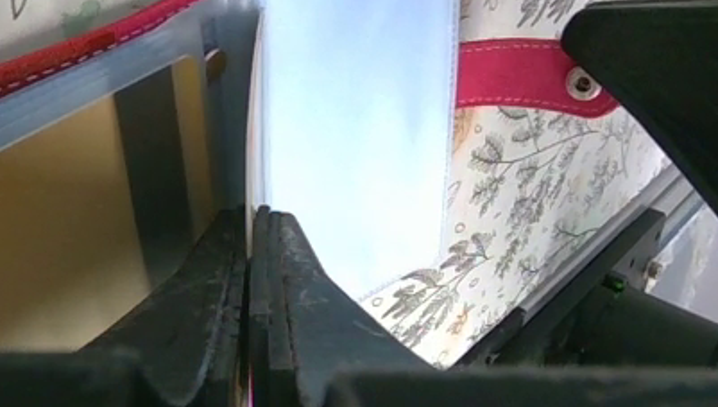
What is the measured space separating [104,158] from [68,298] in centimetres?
2.6

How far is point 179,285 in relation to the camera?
0.100m

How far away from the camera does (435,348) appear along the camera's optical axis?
299 mm

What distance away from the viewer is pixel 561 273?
39.1 cm

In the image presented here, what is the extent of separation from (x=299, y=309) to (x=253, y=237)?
0.111 ft

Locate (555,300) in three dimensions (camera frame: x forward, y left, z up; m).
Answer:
(0.387, -0.092, -0.045)

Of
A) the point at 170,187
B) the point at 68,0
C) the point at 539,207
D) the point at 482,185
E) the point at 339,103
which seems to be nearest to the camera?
the point at 68,0

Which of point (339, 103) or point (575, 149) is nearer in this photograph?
point (339, 103)

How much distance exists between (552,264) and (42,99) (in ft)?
0.985

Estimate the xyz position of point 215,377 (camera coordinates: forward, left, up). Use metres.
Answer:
(0.071, 0.013, -0.016)

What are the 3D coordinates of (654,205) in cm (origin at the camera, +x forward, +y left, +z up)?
(48.9, -17.6, 0.0)

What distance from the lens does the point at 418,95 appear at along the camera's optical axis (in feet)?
0.628

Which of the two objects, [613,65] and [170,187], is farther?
[613,65]

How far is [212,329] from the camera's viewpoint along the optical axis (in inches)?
3.39

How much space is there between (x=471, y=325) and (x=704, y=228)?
39.2 centimetres

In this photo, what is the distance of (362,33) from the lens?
0.170 m

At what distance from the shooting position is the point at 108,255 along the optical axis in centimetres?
13.5

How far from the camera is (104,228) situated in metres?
0.132

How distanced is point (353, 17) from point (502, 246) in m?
0.171

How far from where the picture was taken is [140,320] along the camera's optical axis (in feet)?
0.288

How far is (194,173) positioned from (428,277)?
138 mm

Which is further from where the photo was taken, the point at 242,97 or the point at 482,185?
the point at 482,185

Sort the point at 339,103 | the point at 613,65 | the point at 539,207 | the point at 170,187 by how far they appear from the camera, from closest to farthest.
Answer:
the point at 170,187, the point at 339,103, the point at 613,65, the point at 539,207
